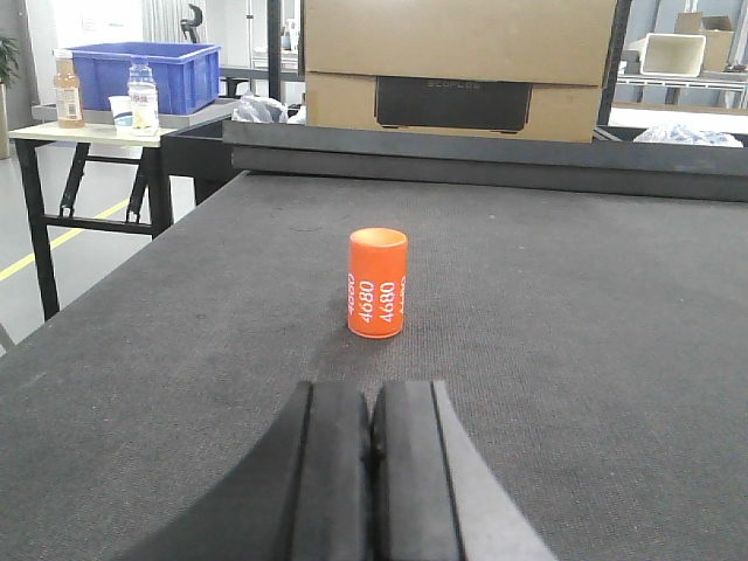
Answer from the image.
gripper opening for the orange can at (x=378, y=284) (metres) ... 0.04
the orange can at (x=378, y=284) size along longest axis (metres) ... 0.09
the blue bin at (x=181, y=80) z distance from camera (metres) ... 1.53
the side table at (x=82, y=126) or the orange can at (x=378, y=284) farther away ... side table
